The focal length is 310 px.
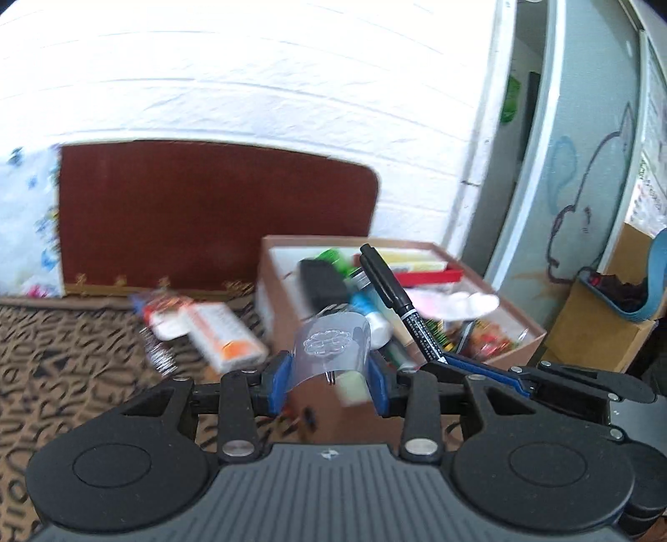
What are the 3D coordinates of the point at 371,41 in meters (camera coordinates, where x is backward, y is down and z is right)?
(-0.374, -0.379, 0.067)

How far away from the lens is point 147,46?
279 mm

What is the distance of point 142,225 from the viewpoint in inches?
14.87

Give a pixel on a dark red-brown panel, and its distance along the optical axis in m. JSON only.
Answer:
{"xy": [209, 209], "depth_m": 0.399}

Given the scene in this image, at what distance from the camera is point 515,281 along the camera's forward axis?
0.729 m

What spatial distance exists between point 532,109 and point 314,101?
190.3cm

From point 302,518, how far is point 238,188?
1.351 feet

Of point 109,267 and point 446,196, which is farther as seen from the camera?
point 446,196

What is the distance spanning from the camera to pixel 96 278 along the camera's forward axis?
385 millimetres

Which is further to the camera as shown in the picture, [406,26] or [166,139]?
[406,26]

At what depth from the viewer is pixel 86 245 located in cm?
35.7

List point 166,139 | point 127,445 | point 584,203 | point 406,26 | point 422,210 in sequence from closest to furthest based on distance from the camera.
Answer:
point 127,445, point 166,139, point 406,26, point 422,210, point 584,203

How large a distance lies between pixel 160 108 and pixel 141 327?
30.5cm

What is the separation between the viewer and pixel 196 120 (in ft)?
1.198

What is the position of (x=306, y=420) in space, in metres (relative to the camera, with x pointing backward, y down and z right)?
(-0.268, 0.128, -0.020)

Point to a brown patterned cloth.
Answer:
(63,346)

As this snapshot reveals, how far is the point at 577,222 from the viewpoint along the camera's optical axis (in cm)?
72.7

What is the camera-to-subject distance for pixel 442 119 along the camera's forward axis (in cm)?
47.7

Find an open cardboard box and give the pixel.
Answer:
[525,338]

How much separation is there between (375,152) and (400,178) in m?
0.068
